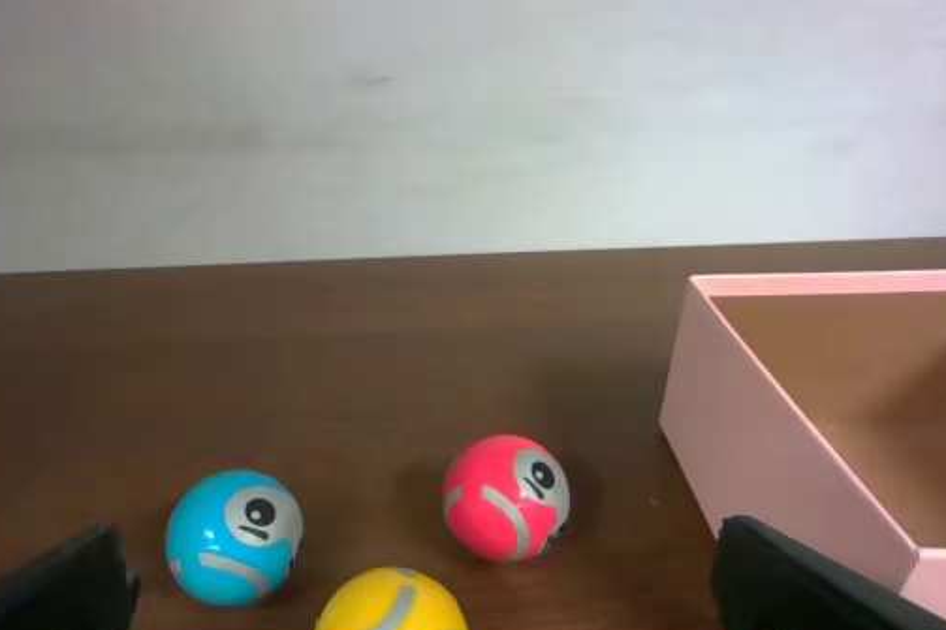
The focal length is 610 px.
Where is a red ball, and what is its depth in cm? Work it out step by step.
Position in the image: (504, 484)
Edges: (444, 497), (568, 497)
Apparent size = 568 - 444 = 124 px
True size ≈ 5.6 cm
Depth = focal length * true size / apparent size = 610 * 5.6 / 124 = 27.5 cm
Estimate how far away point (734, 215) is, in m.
0.609
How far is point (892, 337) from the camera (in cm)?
34.5
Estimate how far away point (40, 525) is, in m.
0.330
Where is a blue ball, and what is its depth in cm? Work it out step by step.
Position in the image: (236, 516)
Edges: (234, 471), (234, 604)
Apparent size = 604 - 471 = 133 px
True size ≈ 5.5 cm
Depth = focal length * true size / apparent size = 610 * 5.5 / 133 = 25.2 cm
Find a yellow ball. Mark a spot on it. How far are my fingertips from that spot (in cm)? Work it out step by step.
Where the fingertips would meet: at (422, 552), depth ≈ 9.5 cm
Yellow ball: at (392, 629), depth ≈ 20.8 cm
Forward = object depth - fingertip depth = 20.8 - 9.5 = 11.3 cm
Right of the fingertips ≈ -1.2 cm
Down from the fingertips ≈ 6.7 cm
Straight-line distance = sqrt(forward^2 + right^2 + down^2) = sqrt(11.3^2 + (-1.2)^2 + 6.7^2) = 13.2 cm
